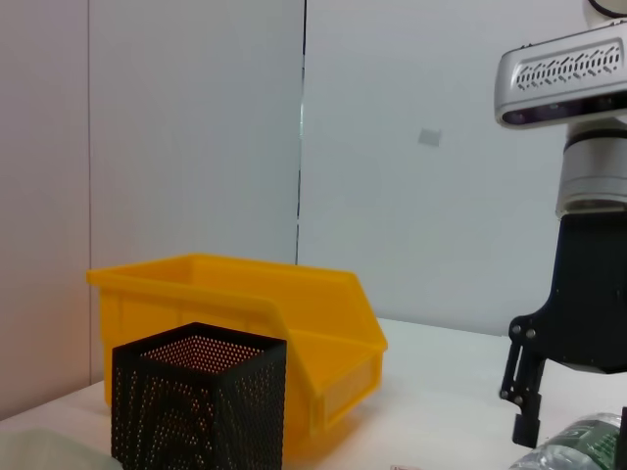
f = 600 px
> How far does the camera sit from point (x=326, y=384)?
~42.6cm.
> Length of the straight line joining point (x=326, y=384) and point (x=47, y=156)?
~31.0cm.
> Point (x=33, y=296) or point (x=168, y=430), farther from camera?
Point (x=33, y=296).
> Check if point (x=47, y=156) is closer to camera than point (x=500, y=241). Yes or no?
Yes.
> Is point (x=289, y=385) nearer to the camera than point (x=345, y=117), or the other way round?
Point (x=289, y=385).
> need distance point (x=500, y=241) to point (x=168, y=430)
~60.8cm.
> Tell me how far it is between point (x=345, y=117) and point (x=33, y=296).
~52.3cm.
